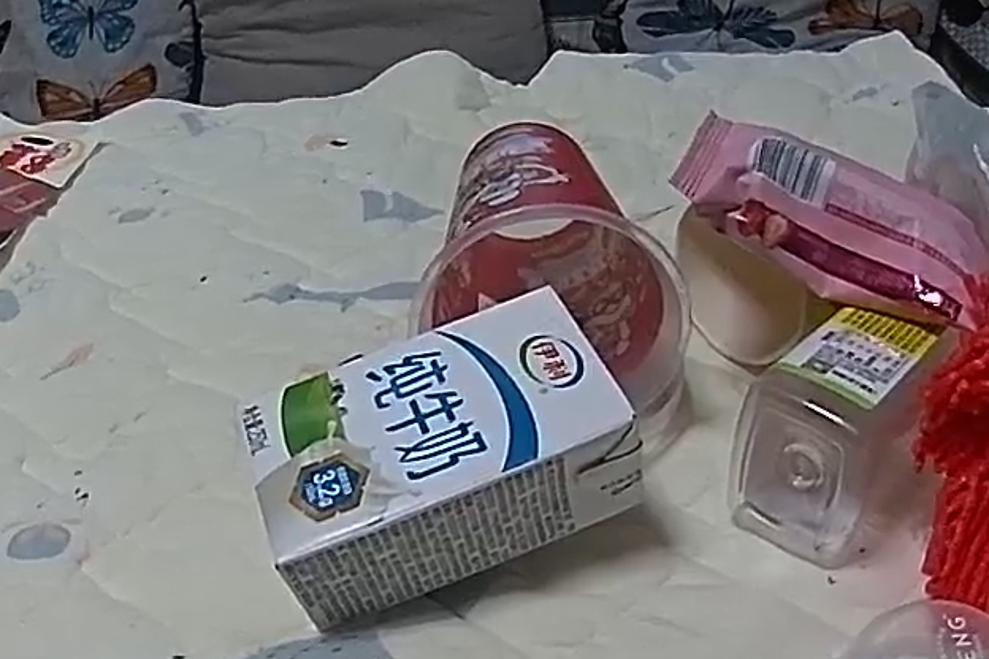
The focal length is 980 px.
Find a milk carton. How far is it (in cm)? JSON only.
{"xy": [442, 455], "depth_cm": 26.8}
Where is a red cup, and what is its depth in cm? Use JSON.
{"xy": [530, 219], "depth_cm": 29.3}
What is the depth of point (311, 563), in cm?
26.1
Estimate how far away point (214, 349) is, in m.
0.414
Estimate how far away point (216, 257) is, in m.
0.483
